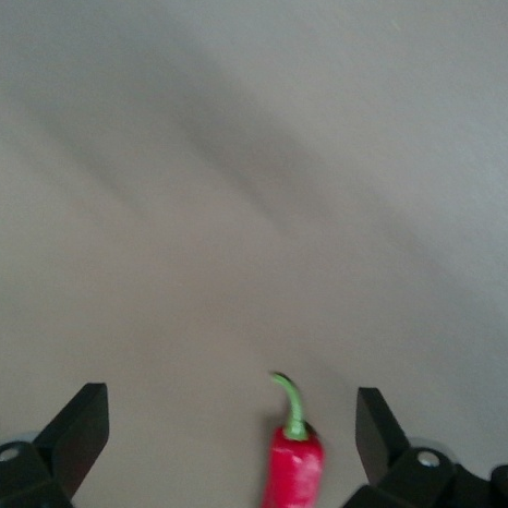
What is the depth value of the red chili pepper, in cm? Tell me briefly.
The red chili pepper sits about 31.2cm away.
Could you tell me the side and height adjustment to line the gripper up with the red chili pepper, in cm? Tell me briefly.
3.5cm right and 11.3cm down.
